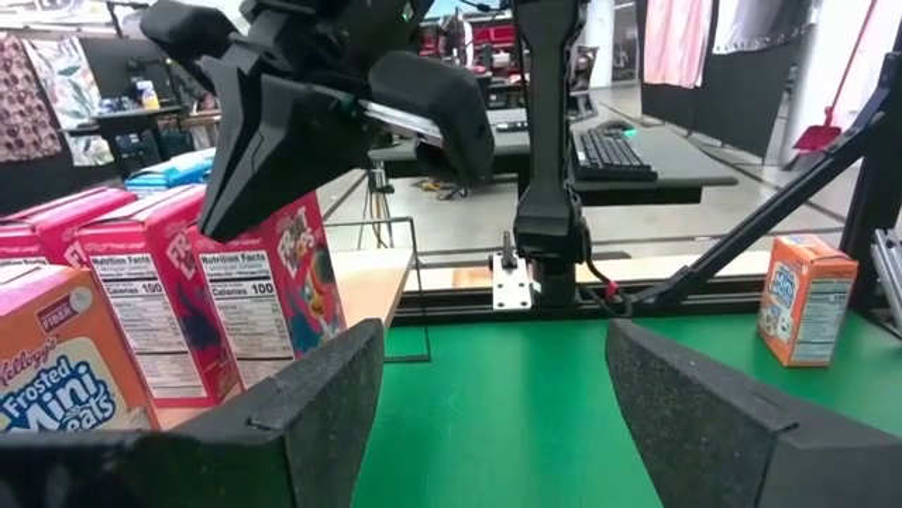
Need the vertical delta between the gripper's pointing axis and the orange box at <71, 380> in end-effector coordinates. [cm] Just the number. Positive means down.
4.7
